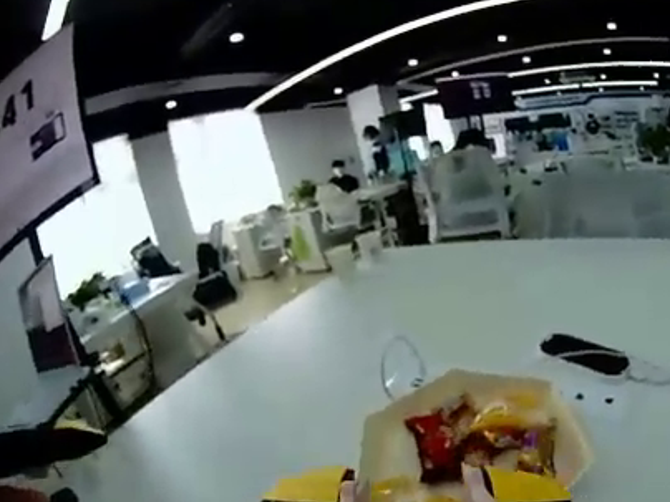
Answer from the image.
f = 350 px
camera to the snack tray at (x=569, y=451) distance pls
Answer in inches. 7.9 in.
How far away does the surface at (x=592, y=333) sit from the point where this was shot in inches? 14.4 in.
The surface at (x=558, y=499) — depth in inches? 2.4 in.
